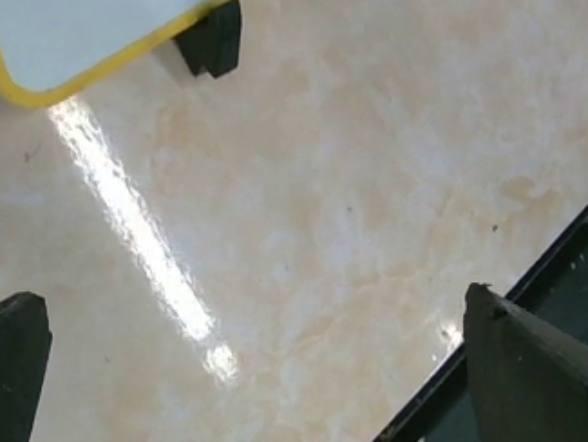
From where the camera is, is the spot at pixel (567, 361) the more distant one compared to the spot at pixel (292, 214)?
No
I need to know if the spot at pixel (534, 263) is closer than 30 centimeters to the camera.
No
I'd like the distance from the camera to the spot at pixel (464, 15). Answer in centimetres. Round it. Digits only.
39
